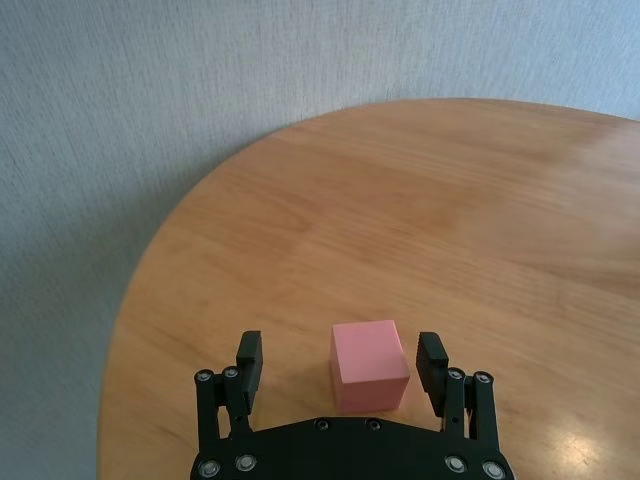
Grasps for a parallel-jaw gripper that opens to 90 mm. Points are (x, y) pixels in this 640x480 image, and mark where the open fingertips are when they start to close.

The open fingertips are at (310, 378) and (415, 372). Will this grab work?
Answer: Yes

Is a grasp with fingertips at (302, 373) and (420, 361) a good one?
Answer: Yes

